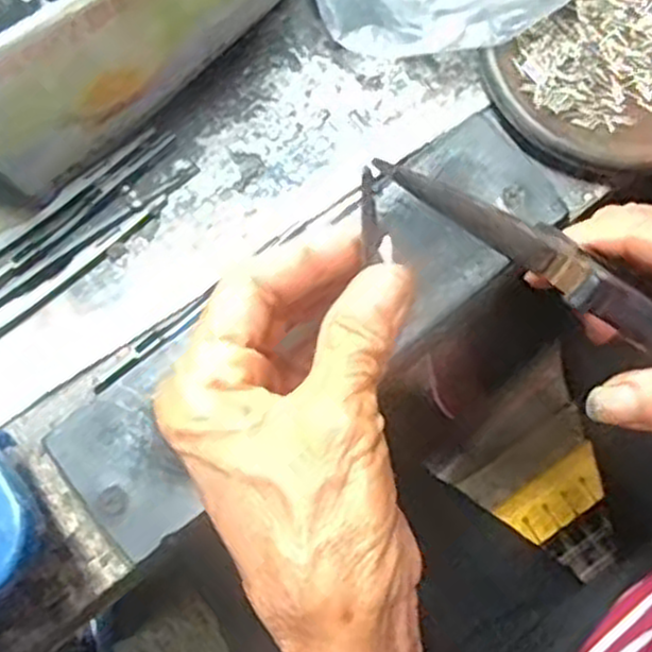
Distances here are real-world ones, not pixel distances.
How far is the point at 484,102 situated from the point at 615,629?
0.230m

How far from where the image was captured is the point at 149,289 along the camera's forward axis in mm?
334

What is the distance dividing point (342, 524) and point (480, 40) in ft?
0.716

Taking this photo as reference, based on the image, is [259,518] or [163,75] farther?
[163,75]

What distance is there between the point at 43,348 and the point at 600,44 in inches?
10.40

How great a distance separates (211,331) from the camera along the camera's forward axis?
0.224 m

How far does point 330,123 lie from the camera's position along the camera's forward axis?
348mm

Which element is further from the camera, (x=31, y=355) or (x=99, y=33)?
(x=31, y=355)

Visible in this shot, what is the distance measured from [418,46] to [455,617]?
0.918 ft

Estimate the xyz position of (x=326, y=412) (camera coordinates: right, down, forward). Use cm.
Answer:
(0.0, 2.2, 20.7)

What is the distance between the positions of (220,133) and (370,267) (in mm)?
145

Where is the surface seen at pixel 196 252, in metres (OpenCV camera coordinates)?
(-0.052, -0.030, 0.338)

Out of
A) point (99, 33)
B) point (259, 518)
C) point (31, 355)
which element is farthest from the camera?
point (31, 355)

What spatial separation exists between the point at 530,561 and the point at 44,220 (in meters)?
0.307

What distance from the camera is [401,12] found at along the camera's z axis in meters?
0.329

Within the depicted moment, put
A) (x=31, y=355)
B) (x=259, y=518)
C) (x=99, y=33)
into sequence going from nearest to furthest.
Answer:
(x=259, y=518) < (x=99, y=33) < (x=31, y=355)

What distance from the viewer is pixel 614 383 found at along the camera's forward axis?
10.25 inches

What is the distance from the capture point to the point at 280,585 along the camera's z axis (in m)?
0.200

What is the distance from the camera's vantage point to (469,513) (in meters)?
0.462

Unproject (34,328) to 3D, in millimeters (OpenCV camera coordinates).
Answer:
(-116, 1, 331)

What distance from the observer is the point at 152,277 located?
0.336 metres

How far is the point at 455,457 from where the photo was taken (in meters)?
0.523
